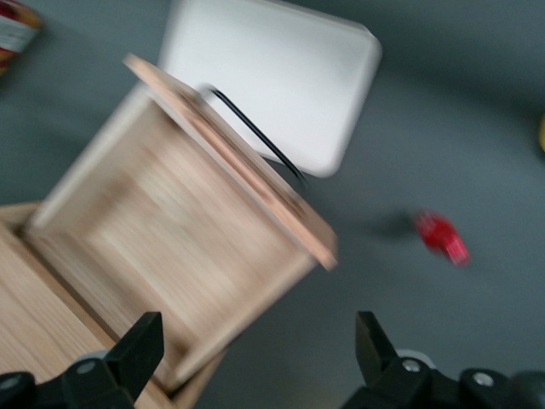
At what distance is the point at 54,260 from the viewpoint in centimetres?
39.7

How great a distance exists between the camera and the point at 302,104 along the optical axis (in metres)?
0.59

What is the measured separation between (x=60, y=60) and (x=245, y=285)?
0.60 metres

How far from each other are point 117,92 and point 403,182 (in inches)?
22.50

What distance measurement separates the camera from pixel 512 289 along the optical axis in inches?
23.28

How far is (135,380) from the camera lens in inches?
4.52

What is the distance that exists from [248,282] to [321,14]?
0.48 m

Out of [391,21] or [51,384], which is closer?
[51,384]

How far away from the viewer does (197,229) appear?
0.41m

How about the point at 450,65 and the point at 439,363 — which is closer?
the point at 450,65

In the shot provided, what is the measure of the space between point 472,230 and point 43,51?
89.0 cm

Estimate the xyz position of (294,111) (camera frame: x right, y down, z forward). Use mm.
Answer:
(32, -171, 597)

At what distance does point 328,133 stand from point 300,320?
0.36m

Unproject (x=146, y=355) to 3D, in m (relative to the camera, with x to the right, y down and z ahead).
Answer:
(-0.050, 0.057, 0.124)

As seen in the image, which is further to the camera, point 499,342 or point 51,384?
point 499,342

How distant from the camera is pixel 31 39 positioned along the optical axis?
64.6cm

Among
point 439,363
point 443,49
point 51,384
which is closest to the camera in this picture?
point 51,384

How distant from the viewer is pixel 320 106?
59.1cm

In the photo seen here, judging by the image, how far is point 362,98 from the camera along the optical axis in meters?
0.58

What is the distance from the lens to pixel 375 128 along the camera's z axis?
0.58 m

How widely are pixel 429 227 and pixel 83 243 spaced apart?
1.686 ft

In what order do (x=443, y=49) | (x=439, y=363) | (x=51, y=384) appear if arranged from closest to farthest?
(x=51, y=384), (x=443, y=49), (x=439, y=363)

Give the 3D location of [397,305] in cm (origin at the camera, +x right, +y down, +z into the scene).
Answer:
(23.0, 19.1, 62.2)
